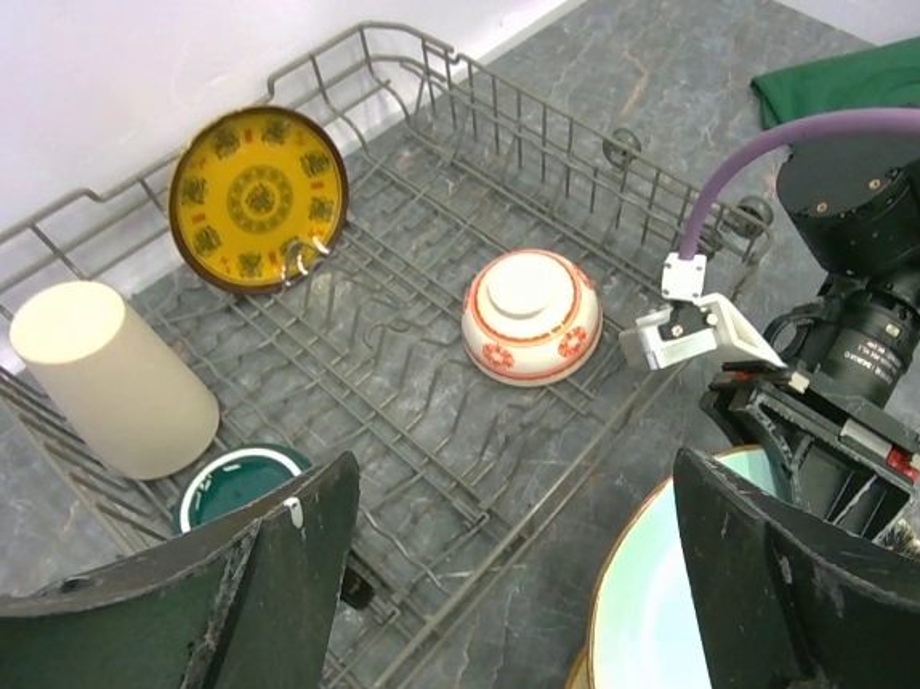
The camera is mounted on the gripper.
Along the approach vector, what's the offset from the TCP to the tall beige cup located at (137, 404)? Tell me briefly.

0.161 meters forward.

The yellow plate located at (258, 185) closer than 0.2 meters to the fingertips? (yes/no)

no

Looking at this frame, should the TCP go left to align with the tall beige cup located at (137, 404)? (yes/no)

yes

